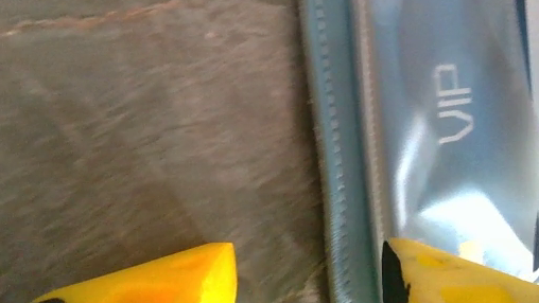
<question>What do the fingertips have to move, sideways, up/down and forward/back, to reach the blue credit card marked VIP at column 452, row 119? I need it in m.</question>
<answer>right by 0.041 meters, up by 0.020 meters and forward by 0.033 meters</answer>
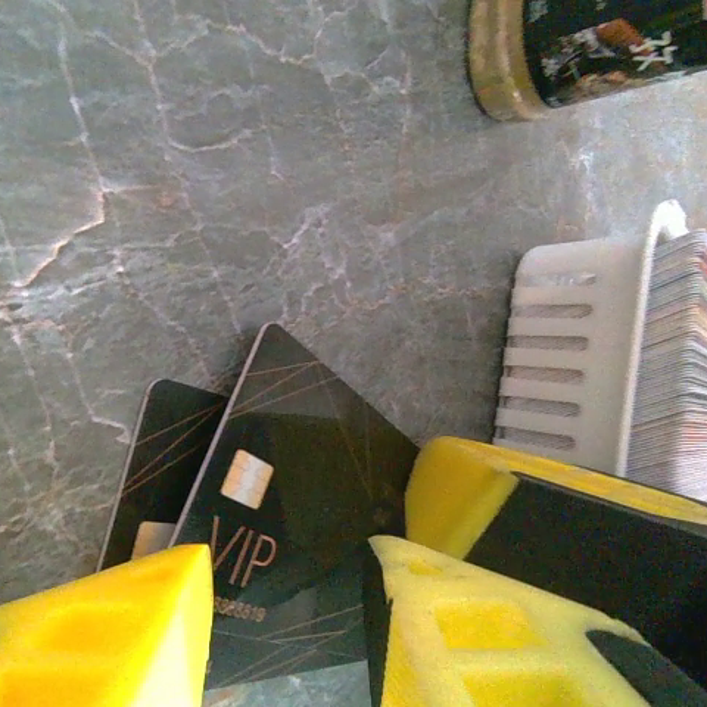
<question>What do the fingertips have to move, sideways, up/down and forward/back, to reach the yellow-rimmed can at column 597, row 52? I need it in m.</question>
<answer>right by 0.074 meters, up by 0.077 meters and forward by 0.089 meters</answer>
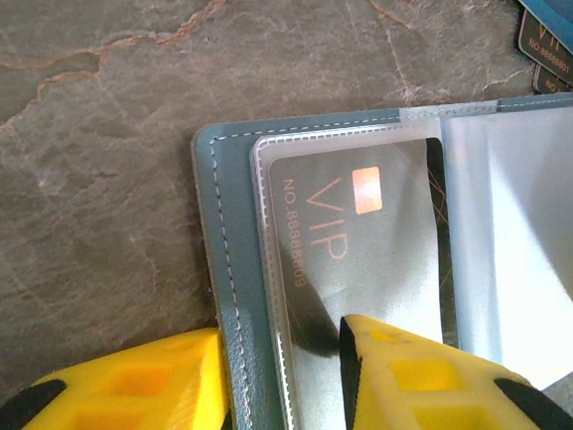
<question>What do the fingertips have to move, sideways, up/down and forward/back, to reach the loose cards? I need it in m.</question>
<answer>right by 0.102 meters, up by 0.058 meters and forward by 0.085 meters</answer>
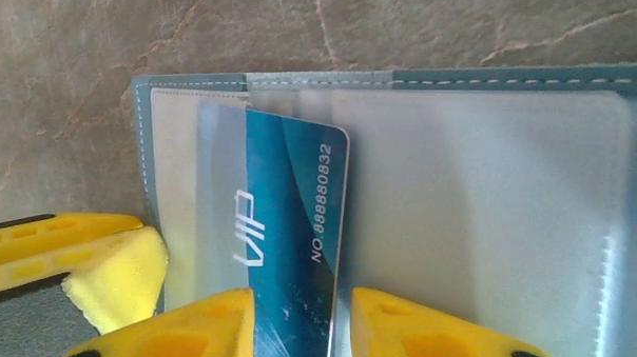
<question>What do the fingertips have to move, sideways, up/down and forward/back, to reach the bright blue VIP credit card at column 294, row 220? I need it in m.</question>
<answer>left by 0.003 meters, up by 0.014 meters and forward by 0.015 meters</answer>
